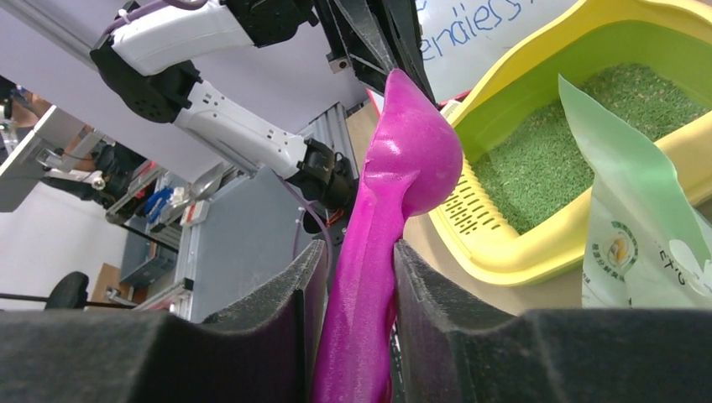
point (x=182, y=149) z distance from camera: 1004 millimetres
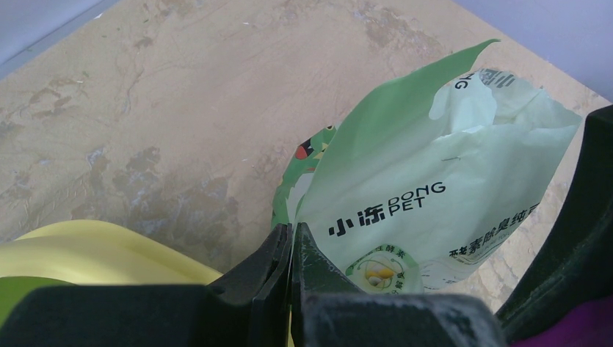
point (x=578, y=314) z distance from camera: 111 millimetres
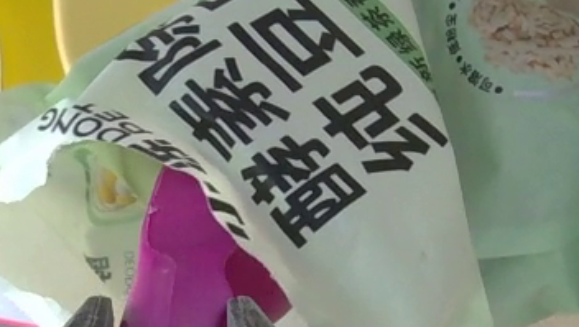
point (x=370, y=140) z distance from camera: 186 millimetres
